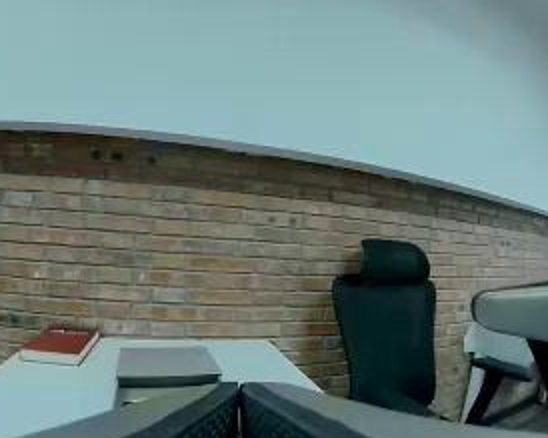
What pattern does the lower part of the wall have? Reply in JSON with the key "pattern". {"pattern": "brick"}
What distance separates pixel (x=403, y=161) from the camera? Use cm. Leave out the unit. 114.5
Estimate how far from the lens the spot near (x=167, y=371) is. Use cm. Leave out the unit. 58.6
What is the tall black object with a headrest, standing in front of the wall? An office chair
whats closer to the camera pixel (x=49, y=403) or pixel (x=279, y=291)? pixel (x=49, y=403)
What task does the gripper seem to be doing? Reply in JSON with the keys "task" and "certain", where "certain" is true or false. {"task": "unclear, perhaps handling the flat grey object on the white surface", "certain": false}
